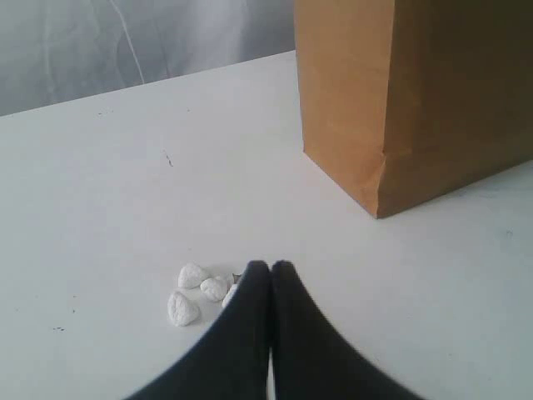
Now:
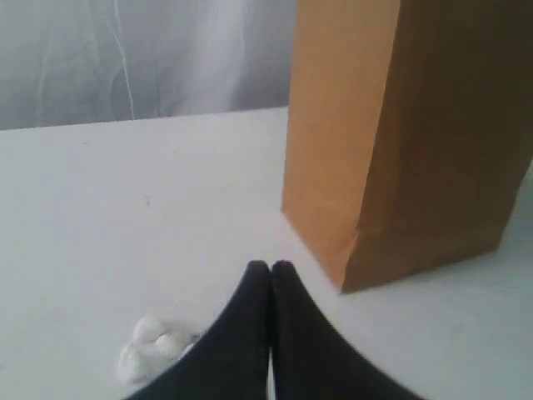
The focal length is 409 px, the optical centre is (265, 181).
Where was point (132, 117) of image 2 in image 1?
[142, 81]
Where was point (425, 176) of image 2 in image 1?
[451, 85]
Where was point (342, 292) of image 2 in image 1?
[377, 217]
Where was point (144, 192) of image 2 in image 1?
[165, 151]
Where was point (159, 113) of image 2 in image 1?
[168, 75]
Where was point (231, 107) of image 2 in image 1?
[239, 58]
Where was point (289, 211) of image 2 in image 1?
[312, 149]
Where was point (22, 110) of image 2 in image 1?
[35, 91]
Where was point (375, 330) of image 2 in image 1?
[414, 250]
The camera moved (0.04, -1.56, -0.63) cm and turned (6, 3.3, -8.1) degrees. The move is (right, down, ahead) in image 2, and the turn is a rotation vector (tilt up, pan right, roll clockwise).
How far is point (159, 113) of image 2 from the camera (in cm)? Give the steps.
Match in image 1: (168, 75)
Lens distortion: small
Without the rotation = (168, 75) rotated by (-6, -3.3, 8.1) degrees = (158, 104)
Disparity in y = 104 − 113 = -9 px, too small to triangulate
Depth by eye ≈ 79.3 cm
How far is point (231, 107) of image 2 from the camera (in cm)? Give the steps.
Match in image 1: (239, 58)
Lens distortion: small
Without the rotation = (239, 58) rotated by (-6, -3.3, 8.1) degrees = (231, 99)
Disparity in y = 99 − 107 = -8 px, too small to triangulate
Depth by eye ≈ 83.1 cm
